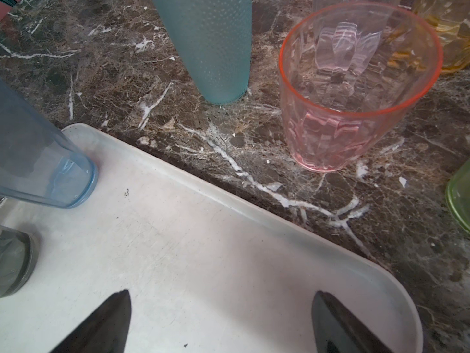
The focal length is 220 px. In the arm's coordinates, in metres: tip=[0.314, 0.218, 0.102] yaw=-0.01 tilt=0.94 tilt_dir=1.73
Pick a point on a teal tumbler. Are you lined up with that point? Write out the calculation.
Teal tumbler: at (203, 6)
Spot straight below the gripper: (241, 300)
Offset right in the image ≈ -0.005 m
Offset up in the image ≈ 0.169 m
Image right, in the arm's axes = (cos(yaw), sin(yaw)) = (cos(-0.01), sin(-0.01)) = (1.000, -0.010)
Image up, in the arm's axes = (-sin(yaw), cos(yaw)) = (0.010, 1.000)
Move = offset right × image right + offset up × image up = -0.005 × (1.000, -0.010) + 0.169 × (0.010, 1.000) = (-0.003, 0.169) m
Target = tip + move = (0.314, 0.218) + (-0.003, 0.169) = (0.311, 0.387) m
Distance to move = √((-0.003)² + 0.169²) = 0.169 m
Lined up (within 0.02 m)? 0.169 ≥ 0.02, so no
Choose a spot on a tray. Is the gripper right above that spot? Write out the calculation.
Tray: at (222, 272)
Spot straight below the gripper: (241, 300)
Offset right in the image ≈ -0.014 m
Offset up in the image ≈ 0.019 m
Image right, in the arm's axes = (cos(yaw), sin(yaw)) = (cos(-0.01), sin(-0.01)) = (1.000, -0.010)
Image up, in the arm's axes = (-sin(yaw), cos(yaw)) = (0.010, 1.000)
Move = offset right × image right + offset up × image up = -0.014 × (1.000, -0.010) + 0.019 × (0.010, 1.000) = (-0.014, 0.019) m
Target = tip + move = (0.314, 0.218) + (-0.014, 0.019) = (0.300, 0.237) m
Distance to move = √((-0.014)² + 0.019²) = 0.024 m
Lined up (within 0.02 m)? 0.024 ≥ 0.02, so no
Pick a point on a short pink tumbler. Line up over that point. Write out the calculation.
Short pink tumbler: at (361, 58)
Spot straight below the gripper: (241, 300)
Offset right in the image ≈ 0.103 m
Offset up in the image ≈ 0.147 m
Image right, in the arm's axes = (cos(yaw), sin(yaw)) = (cos(-0.01), sin(-0.01)) = (1.000, -0.010)
Image up, in the arm's axes = (-sin(yaw), cos(yaw)) = (0.010, 1.000)
Move = offset right × image right + offset up × image up = 0.103 × (1.000, -0.010) + 0.147 × (0.010, 1.000) = (0.104, 0.146) m
Target = tip + move = (0.314, 0.218) + (0.104, 0.146) = (0.418, 0.364) m
Distance to move = √(0.104² + 0.146²) = 0.179 m
Already lined up (within 0.02 m)? 0.179 ≥ 0.02, so no
